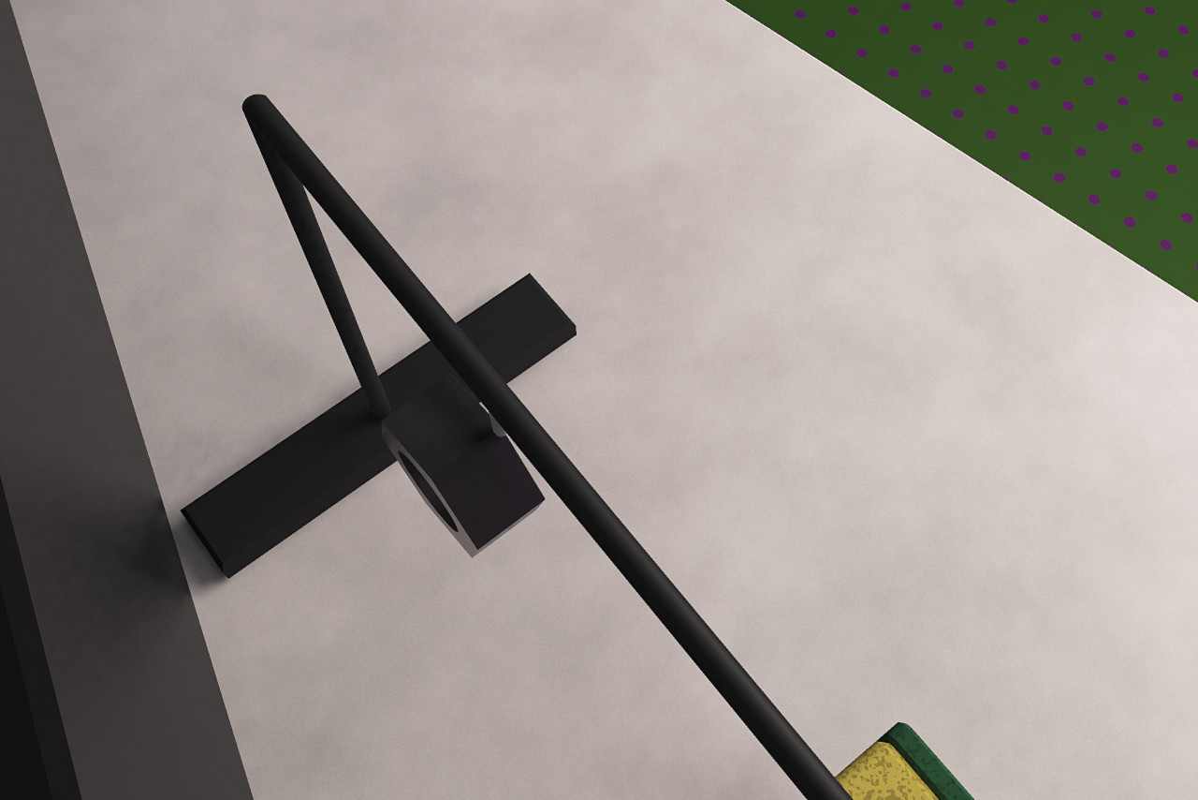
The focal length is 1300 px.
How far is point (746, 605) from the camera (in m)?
0.468
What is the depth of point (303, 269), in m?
0.527
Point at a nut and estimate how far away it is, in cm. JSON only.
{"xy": [461, 465], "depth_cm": 30.0}
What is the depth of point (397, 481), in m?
0.489
